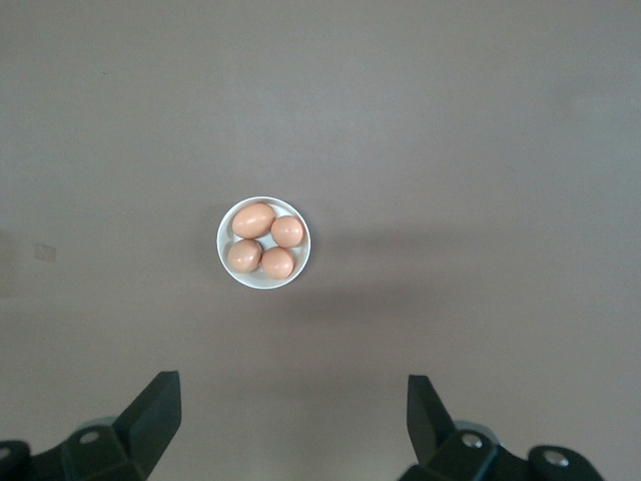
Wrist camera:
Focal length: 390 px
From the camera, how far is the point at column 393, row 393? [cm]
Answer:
about 57.6 centimetres
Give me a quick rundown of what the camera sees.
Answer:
A round white bowl holding four brown eggs sits on a plain grey-beige surface. Two black gripper fingers poke in from the bottom corners. The rest of the surface is mostly clear, with some soft shadows and a faint square mark at the left.
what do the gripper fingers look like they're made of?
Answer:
Black plastic or painted metal
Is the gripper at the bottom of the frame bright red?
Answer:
No, the gripper fingers are black.
